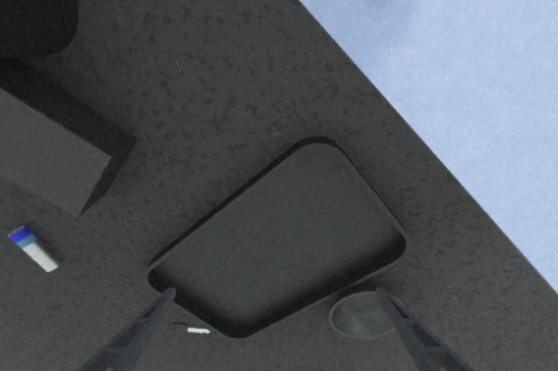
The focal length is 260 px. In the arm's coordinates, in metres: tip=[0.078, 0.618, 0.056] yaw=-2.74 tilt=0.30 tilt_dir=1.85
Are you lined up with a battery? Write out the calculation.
Battery: at (34, 248)
Spot straight below the gripper: (280, 200)
Gap right in the image ≈ -0.235 m
Gap up in the image ≈ -0.055 m
Image right, in the arm's axes = (cos(yaw), sin(yaw)) = (cos(-2.74), sin(-2.74)) = (-0.920, -0.391)
Image up, in the arm's axes = (-sin(yaw), cos(yaw)) = (0.391, -0.920)
Move = gap right × image right + gap up × image up = -0.235 × (-0.920, -0.391) + (-0.055) × (0.391, -0.920) = (0.195, 0.142) m
Target = tip + move = (0.078, 0.618) + (0.195, 0.142) = (0.273, 0.760) m
Length of the move = √(0.195² + 0.142²) = 0.241 m
Lined up (within 0.02 m)? 0.241 ≥ 0.02, so no
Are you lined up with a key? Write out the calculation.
Key: at (185, 329)
Spot straight below the gripper: (280, 200)
Gap right in the image ≈ -0.115 m
Gap up in the image ≈ -0.189 m
Image right, in the arm's axes = (cos(yaw), sin(yaw)) = (cos(-2.74), sin(-2.74)) = (-0.920, -0.391)
Image up, in the arm's axes = (-sin(yaw), cos(yaw)) = (0.391, -0.920)
Move = gap right × image right + gap up × image up = -0.115 × (-0.920, -0.391) + (-0.189) × (0.391, -0.920) = (0.032, 0.219) m
Target = tip + move = (0.078, 0.618) + (0.032, 0.219) = (0.110, 0.837) m
Length of the move = √(0.032² + 0.219²) = 0.221 m
Lined up (within 0.02 m)? 0.221 ≥ 0.02, so no
